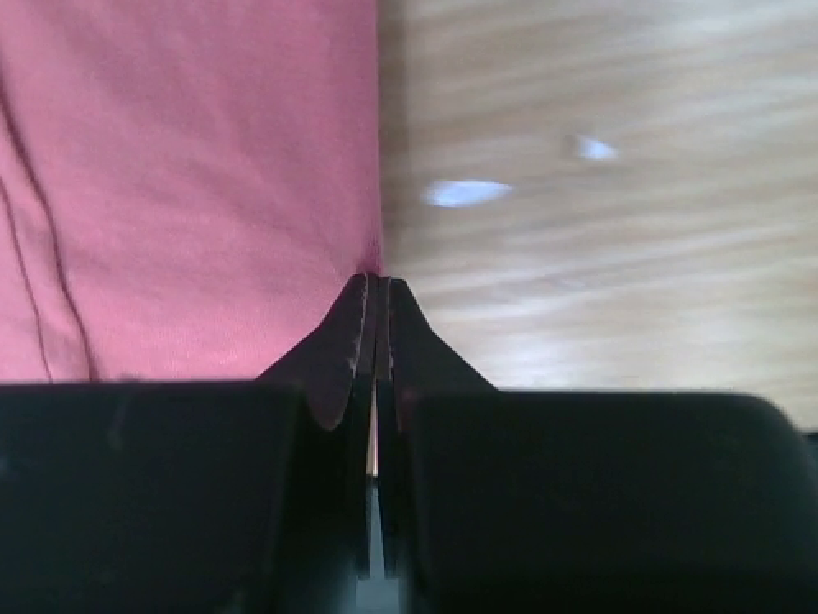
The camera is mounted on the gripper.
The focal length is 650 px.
- To move the cloth at (119,22) farther from the middle of the picture, which way would it have to go, right or left?
- Left
- Of the left or right border of the picture, which does the cloth at (119,22) sit away from?
- Right
